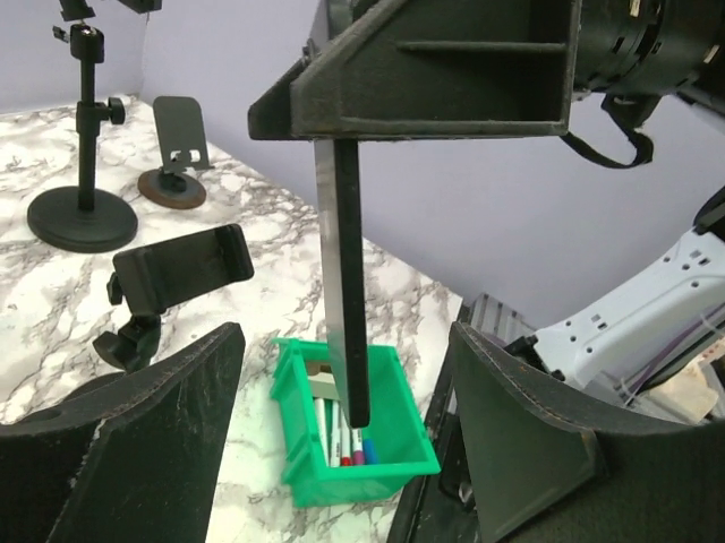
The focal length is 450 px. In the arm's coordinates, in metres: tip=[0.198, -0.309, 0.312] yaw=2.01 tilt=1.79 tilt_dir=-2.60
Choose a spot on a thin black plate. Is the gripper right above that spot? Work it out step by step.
Thin black plate: pixel (343, 283)
Spot straight below the gripper: (346, 333)
Gap right in the picture ≈ -0.007 m
Gap up in the picture ≈ 0.004 m
Picture right, in the arm's axes = (cos(yaw), sin(yaw)) = (cos(2.01), sin(2.01)) = (-0.425, 0.905)
Picture up, in the arm's axes = (-sin(yaw), cos(yaw)) = (-0.905, -0.425)
Move = gap right · picture right + gap up · picture up = -0.007 · (-0.425, 0.905) + 0.004 · (-0.905, -0.425) = (-0.001, -0.008) m
Goal = tip + move = (0.198, -0.309) + (-0.001, -0.008) = (0.197, -0.317) m
Distance to move = √((-0.001)² + (-0.008)²) = 0.008 m
Lined up (within 0.02 m)? 0.008 < 0.02, so yes
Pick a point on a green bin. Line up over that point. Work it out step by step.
Green bin: pixel (351, 481)
Spot straight below the gripper: (346, 333)
Gap right in the picture ≈ 0.092 m
Gap up in the picture ≈ 0.085 m (measured in the arm's xy plane; from this camera angle, the point appears below the landing spot)
Picture right, in the arm's axes = (cos(yaw), sin(yaw)) = (cos(2.01), sin(2.01)) = (-0.425, 0.905)
Picture up, in the arm's axes = (-sin(yaw), cos(yaw)) = (-0.905, -0.425)
Move = gap right · picture right + gap up · picture up = 0.092 · (-0.425, 0.905) + 0.085 · (-0.905, -0.425) = (-0.116, 0.047) m
Goal = tip + move = (0.198, -0.309) + (-0.116, 0.047) = (0.082, -0.262) m
Distance to move = √((-0.116)² + 0.047²) = 0.125 m
Already lined up (within 0.02 m)? 0.125 ≥ 0.02, so no
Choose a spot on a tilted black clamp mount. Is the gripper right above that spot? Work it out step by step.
Tilted black clamp mount: pixel (181, 266)
Spot straight below the gripper: (346, 333)
Gap right in the picture ≈ -0.074 m
Gap up in the picture ≈ 0.096 m
Picture right, in the arm's axes = (cos(yaw), sin(yaw)) = (cos(2.01), sin(2.01)) = (-0.425, 0.905)
Picture up, in the arm's axes = (-sin(yaw), cos(yaw)) = (-0.905, -0.425)
Move = gap right · picture right + gap up · picture up = -0.074 · (-0.425, 0.905) + 0.096 · (-0.905, -0.425) = (-0.055, -0.108) m
Goal = tip + move = (0.198, -0.309) + (-0.055, -0.108) = (0.143, -0.417) m
Distance to move = √((-0.055)² + (-0.108)²) = 0.121 m
Lined up (within 0.02 m)? 0.121 ≥ 0.02, so no
